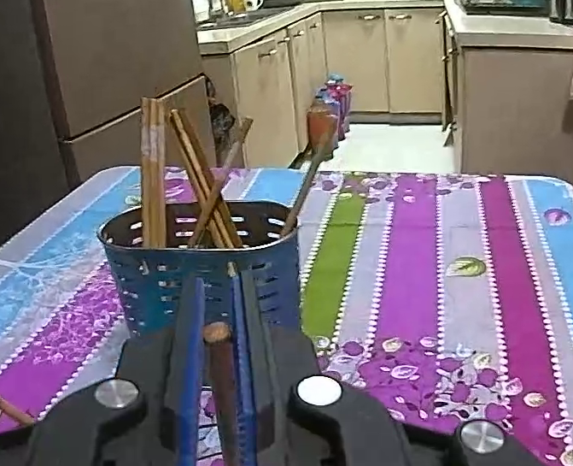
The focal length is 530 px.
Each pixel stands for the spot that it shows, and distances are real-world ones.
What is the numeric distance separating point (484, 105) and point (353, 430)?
1.758 meters

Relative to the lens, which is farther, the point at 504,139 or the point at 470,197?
the point at 504,139

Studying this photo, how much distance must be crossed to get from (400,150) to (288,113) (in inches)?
30.08

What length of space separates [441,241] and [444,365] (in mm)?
208

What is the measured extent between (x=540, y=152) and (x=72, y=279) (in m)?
1.611

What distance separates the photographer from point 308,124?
283.1 cm

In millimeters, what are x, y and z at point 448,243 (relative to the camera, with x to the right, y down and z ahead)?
(192, 15, 602)

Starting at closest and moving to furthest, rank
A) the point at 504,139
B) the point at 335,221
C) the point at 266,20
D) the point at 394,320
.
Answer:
1. the point at 394,320
2. the point at 335,221
3. the point at 504,139
4. the point at 266,20

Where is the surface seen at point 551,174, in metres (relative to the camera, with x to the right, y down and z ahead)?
(0.953, -0.180, 1.701)

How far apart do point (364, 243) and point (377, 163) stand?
2241 millimetres

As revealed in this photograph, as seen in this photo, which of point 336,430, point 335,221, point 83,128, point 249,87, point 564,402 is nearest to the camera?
point 336,430

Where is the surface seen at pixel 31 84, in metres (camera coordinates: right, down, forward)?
(-0.530, -0.303, 0.969)

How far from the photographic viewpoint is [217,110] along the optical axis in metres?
1.938

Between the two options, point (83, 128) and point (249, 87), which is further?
point (249, 87)

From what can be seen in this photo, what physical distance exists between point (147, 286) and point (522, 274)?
15.30 inches

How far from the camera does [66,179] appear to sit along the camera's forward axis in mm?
1060

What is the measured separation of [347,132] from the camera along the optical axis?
322.8 cm

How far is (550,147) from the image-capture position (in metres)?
1.651

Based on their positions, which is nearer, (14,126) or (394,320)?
(394,320)

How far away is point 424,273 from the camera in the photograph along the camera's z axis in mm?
556

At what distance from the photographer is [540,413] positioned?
0.368 metres

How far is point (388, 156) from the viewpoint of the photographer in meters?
2.851

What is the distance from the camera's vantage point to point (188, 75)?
1376 mm
